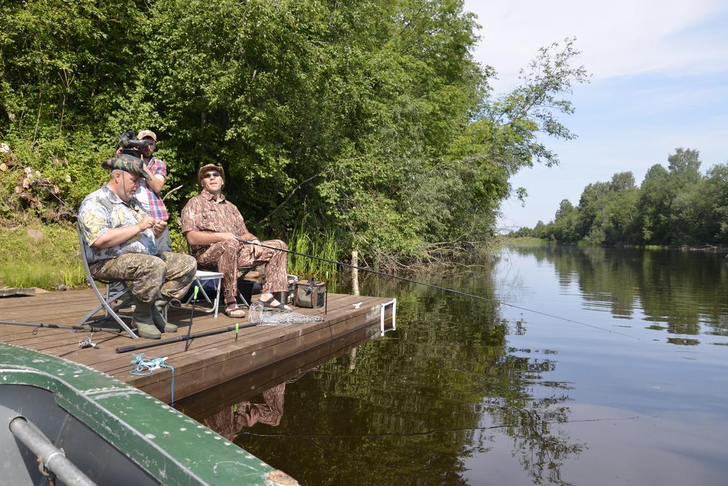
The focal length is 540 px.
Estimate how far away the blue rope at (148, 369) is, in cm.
344.5
